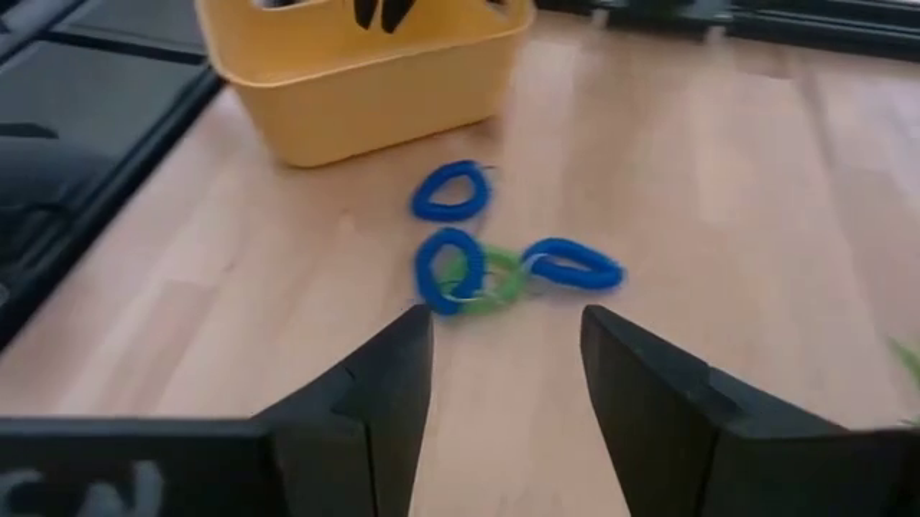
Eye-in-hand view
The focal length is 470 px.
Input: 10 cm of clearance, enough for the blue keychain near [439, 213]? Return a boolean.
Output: True
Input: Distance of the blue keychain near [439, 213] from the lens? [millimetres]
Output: 301 mm.
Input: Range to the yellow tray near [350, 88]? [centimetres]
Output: 27.8 cm.
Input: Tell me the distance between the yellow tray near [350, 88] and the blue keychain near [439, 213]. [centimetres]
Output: 9.2 cm.
